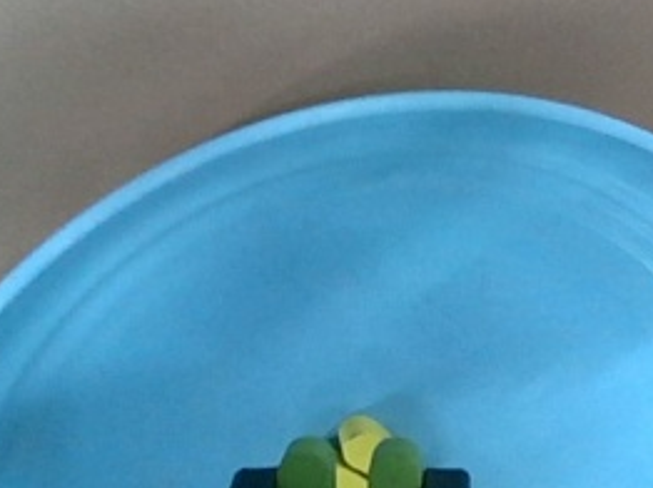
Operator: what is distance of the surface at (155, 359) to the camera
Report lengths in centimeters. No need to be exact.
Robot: The surface at (155, 359) sits about 18 centimeters away.
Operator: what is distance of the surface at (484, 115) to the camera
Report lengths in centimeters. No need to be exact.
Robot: The surface at (484, 115) sits about 17 centimeters away.
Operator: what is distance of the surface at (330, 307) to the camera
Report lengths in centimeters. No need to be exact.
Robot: The surface at (330, 307) sits about 19 centimeters away.
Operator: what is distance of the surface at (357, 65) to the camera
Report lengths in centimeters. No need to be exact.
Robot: The surface at (357, 65) sits about 18 centimeters away.
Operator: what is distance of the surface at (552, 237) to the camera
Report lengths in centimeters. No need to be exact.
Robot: The surface at (552, 237) sits about 19 centimeters away.
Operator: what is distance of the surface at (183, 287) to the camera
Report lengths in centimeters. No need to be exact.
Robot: The surface at (183, 287) sits about 18 centimeters away.
